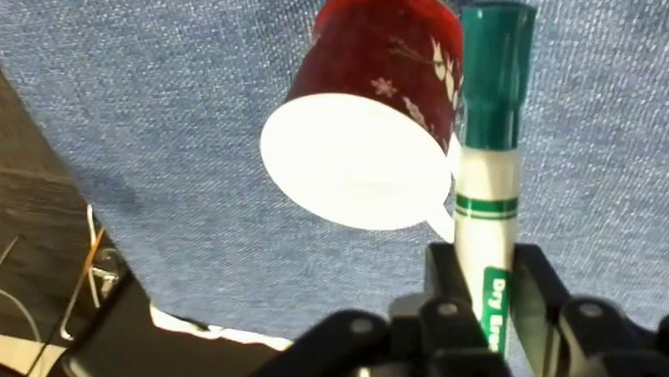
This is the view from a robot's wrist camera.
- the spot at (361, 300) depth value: 57.5 cm
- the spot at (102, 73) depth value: 42.0 cm
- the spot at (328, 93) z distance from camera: 25.9 cm
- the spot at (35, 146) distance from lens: 187.6 cm
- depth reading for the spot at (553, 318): 13.1 cm
